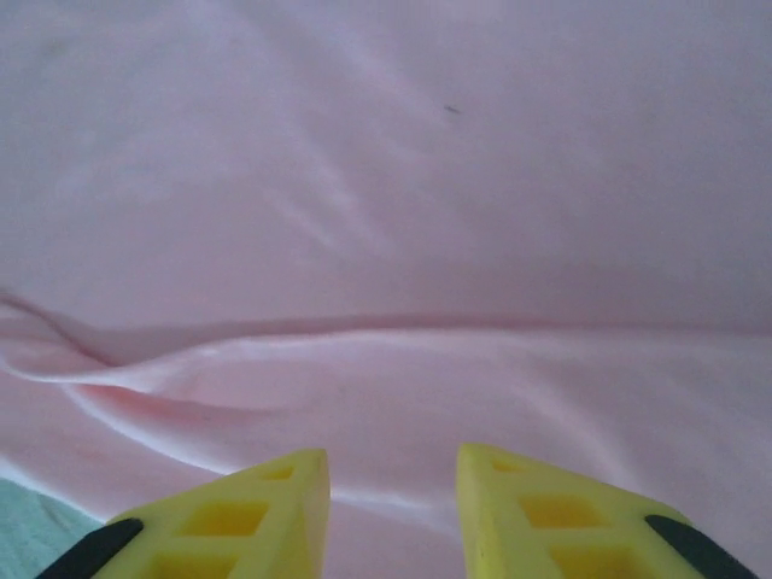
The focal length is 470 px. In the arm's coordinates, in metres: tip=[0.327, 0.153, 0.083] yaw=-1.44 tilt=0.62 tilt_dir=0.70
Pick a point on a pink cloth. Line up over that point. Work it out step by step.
Pink cloth: pixel (384, 234)
Going straight down, the gripper lands at: (464, 410)
Error right in the picture ≈ -0.025 m
Error up in the picture ≈ 0.060 m
Picture right, in the arm's axes = (cos(yaw), sin(yaw)) = (cos(-1.44), sin(-1.44)) = (0.130, -0.991)
Picture up, in the arm's axes = (-sin(yaw), cos(yaw)) = (0.991, 0.130)
Move = error right × picture right + error up × picture up = -0.025 × (0.130, -0.991) + 0.060 × (0.991, 0.130) = (0.056, 0.033) m
Goal = tip + move = (0.327, 0.153) + (0.056, 0.033) = (0.383, 0.186) m
Distance to move = √(0.056² + 0.033²) = 0.065 m
Lined up to begin with (within 0.02 m)? 0.065 ≥ 0.02, so no
